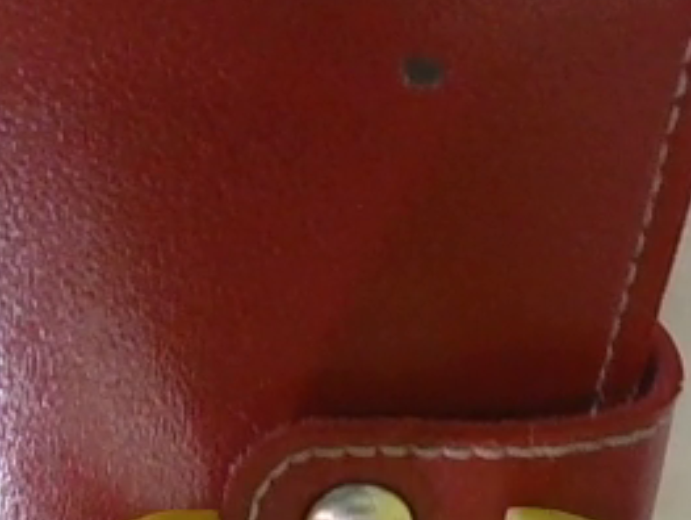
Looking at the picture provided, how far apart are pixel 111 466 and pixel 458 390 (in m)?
0.03

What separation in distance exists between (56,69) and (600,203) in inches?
1.72

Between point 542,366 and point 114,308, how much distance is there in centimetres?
3.7

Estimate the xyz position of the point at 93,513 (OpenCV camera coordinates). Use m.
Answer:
(-0.023, 0.023, 0.097)

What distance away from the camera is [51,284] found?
0.281 ft

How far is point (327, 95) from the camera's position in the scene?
3.03 inches

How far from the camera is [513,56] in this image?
76mm

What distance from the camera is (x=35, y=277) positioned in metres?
0.09

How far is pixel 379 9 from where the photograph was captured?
7.4 cm

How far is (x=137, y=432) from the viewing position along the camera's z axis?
9.2 centimetres

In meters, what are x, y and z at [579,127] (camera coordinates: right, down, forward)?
(0.018, -0.010, 0.079)

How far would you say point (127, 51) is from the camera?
0.07m

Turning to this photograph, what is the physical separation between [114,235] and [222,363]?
1.5 centimetres

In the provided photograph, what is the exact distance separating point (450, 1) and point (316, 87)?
12 millimetres

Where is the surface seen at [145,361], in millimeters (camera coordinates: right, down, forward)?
(-17, 8, 89)

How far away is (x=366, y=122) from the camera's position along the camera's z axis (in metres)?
0.08

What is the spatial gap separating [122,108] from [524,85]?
0.03 meters

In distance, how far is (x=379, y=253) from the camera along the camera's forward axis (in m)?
0.08
